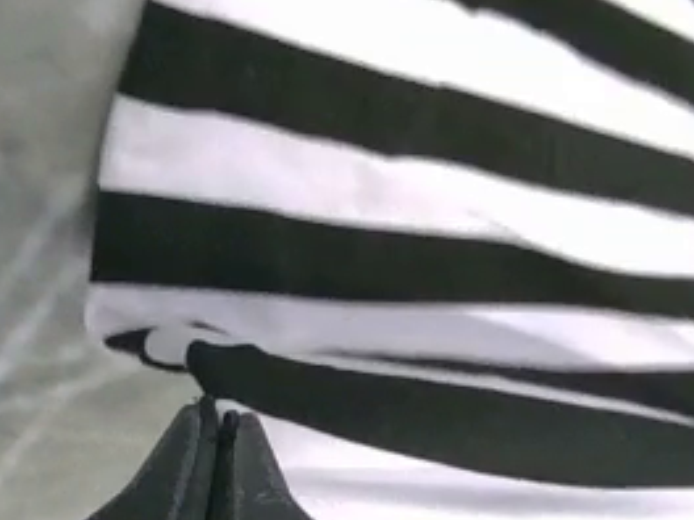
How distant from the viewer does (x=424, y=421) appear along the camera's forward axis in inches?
11.28

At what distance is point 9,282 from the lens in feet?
0.692

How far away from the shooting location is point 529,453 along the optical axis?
31.4 centimetres

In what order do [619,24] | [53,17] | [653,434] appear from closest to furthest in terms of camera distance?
[53,17], [619,24], [653,434]

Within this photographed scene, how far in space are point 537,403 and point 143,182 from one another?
0.488 ft

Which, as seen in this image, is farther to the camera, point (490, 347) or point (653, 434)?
point (653, 434)

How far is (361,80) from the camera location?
229 mm

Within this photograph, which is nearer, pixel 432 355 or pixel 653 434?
pixel 432 355

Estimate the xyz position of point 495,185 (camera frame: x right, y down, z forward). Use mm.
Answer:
(37, -19, 264)

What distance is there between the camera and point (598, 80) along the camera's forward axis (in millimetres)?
269

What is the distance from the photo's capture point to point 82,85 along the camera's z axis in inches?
7.80

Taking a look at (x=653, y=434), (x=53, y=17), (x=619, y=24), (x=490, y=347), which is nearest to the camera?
(x=53, y=17)

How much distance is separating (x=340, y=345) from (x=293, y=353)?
0.53 inches

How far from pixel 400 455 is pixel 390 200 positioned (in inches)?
3.07

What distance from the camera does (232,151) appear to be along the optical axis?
221 mm

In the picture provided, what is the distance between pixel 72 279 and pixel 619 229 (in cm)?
15.8

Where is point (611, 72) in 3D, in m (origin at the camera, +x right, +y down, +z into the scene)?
(0.067, -0.048, 0.271)

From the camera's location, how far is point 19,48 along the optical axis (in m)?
0.188

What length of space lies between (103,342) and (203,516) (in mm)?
139

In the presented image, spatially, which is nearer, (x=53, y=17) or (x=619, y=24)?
(x=53, y=17)

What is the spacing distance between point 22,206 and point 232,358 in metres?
0.066

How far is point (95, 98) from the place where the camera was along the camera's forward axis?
0.659 ft

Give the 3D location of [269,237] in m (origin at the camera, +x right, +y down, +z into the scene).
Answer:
(-0.018, -0.005, 0.235)
